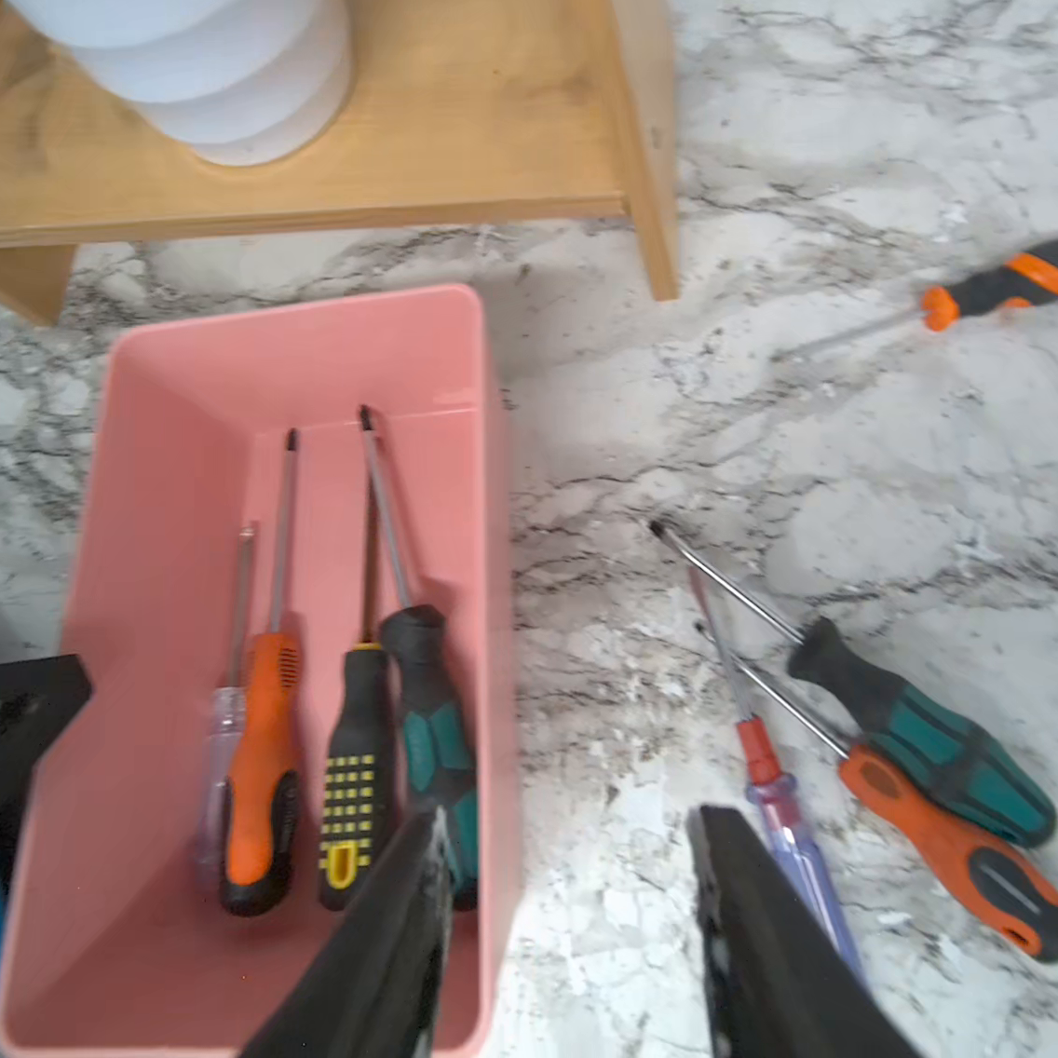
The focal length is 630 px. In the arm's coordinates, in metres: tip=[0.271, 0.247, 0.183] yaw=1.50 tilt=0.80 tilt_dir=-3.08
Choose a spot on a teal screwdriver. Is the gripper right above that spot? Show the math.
Teal screwdriver: pixel (925, 730)
Going straight down, the gripper lands at: (613, 775)
Gap right in the image: about 0.114 m
Gap up in the image: about 0.017 m
Image right, in the arm's axes = (cos(yaw), sin(yaw)) = (cos(1.50), sin(1.50)) = (0.071, 0.997)
Image up, in the arm's axes = (-sin(yaw), cos(yaw)) = (-0.997, 0.071)
Move = gap right * image right + gap up * image up = 0.114 * (0.071, 0.997) + 0.017 * (-0.997, 0.071) = (-0.009, 0.115) m
New position = tip + move = (0.271, 0.247) + (-0.009, 0.115) = (0.262, 0.362) m
Distance to move = sqrt((-0.009)^2 + 0.115^2) = 0.115 m
Lined up (within 0.02 m)? 0.115 >= 0.02, so no
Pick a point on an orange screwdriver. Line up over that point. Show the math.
Orange screwdriver: pixel (956, 850)
Going straight down, the gripper lands at: (613, 775)
Gap right in the image: about 0.120 m
Gap up in the image: about -0.020 m
Image right, in the arm's axes = (cos(yaw), sin(yaw)) = (cos(1.50), sin(1.50)) = (0.071, 0.997)
Image up, in the arm's axes = (-sin(yaw), cos(yaw)) = (-0.997, 0.071)
Move = gap right * image right + gap up * image up = 0.120 * (0.071, 0.997) + (-0.020) * (-0.997, 0.071) = (0.028, 0.118) m
New position = tip + move = (0.271, 0.247) + (0.028, 0.118) = (0.299, 0.365) m
Distance to move = sqrt(0.028^2 + 0.118^2) = 0.121 m
Lined up before moving (within 0.02 m)? 0.121 >= 0.02, so no
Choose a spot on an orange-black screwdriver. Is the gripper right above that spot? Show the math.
Orange-black screwdriver: pixel (1022, 284)
Going straight down, the gripper lands at: (613, 775)
Gap right in the image: about 0.187 m
Gap up in the image: about 0.192 m
Image right, in the arm's axes = (cos(yaw), sin(yaw)) = (cos(1.50), sin(1.50)) = (0.071, 0.997)
Image up, in the arm's axes = (-sin(yaw), cos(yaw)) = (-0.997, 0.071)
Move = gap right * image right + gap up * image up = 0.187 * (0.071, 0.997) + 0.192 * (-0.997, 0.071) = (-0.178, 0.200) m
New position = tip + move = (0.271, 0.247) + (-0.178, 0.200) = (0.093, 0.447) m
Distance to move = sqrt((-0.178)^2 + 0.200^2) = 0.268 m
Lined up (within 0.02 m)? 0.268 >= 0.02, so no
